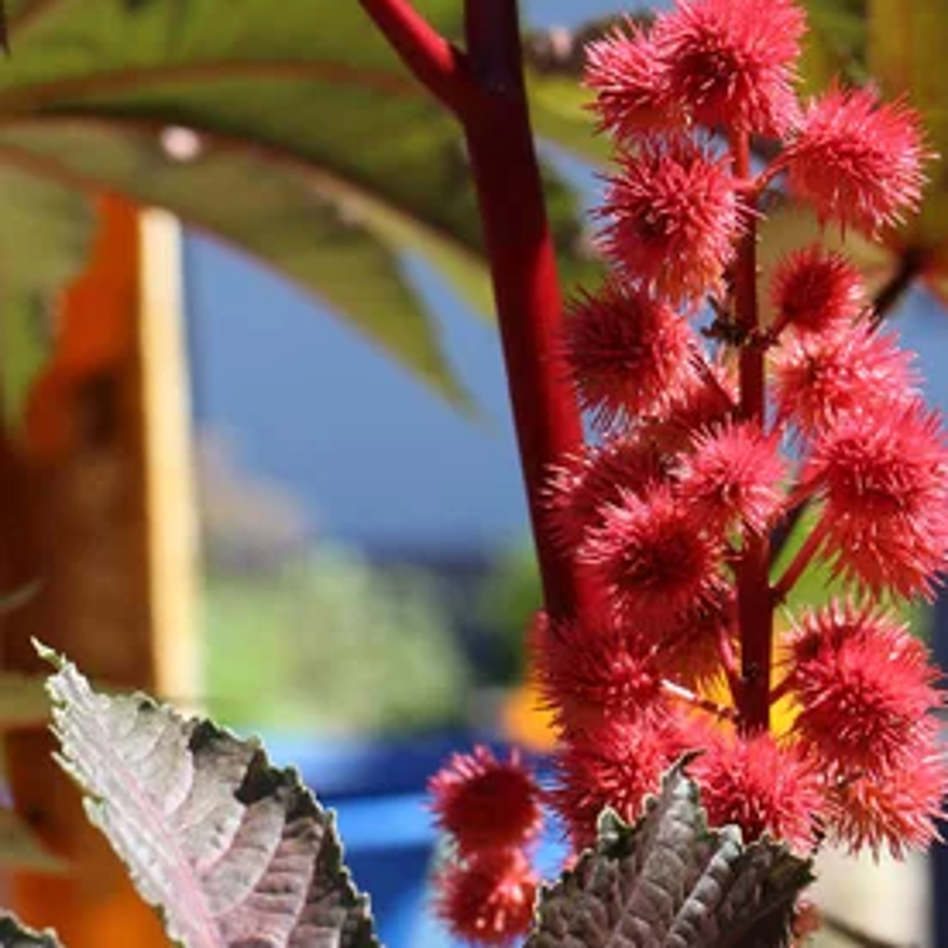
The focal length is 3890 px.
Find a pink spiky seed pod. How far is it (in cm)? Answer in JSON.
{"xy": [891, 499], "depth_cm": 51.4}
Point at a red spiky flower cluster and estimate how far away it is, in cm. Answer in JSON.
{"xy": [743, 458], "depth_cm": 50.1}
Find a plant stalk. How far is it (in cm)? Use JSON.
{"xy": [513, 159], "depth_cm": 53.1}
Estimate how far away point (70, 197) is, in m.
0.971
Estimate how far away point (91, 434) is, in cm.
103.1
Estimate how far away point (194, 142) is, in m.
0.955
